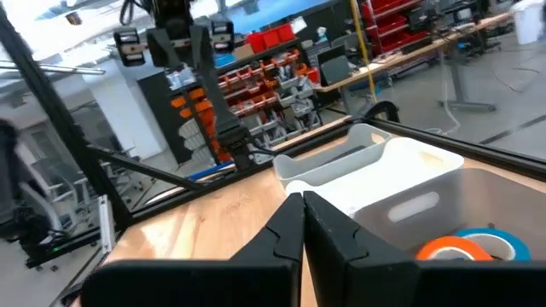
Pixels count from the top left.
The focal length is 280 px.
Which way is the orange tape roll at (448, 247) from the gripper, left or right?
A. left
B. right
B.
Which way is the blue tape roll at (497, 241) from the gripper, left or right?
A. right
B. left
A.
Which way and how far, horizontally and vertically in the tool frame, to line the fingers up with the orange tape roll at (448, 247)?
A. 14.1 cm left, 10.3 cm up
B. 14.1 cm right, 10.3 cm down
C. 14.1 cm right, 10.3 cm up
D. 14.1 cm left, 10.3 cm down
B.
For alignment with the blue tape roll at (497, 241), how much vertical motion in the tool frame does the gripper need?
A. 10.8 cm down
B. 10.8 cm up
A.
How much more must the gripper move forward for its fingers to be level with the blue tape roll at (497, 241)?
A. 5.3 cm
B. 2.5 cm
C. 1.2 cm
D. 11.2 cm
D.
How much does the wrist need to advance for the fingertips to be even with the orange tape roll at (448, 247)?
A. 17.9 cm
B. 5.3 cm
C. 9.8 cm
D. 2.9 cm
C.
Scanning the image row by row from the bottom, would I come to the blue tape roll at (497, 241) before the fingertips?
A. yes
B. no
A.
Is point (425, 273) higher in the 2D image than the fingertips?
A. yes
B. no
B.
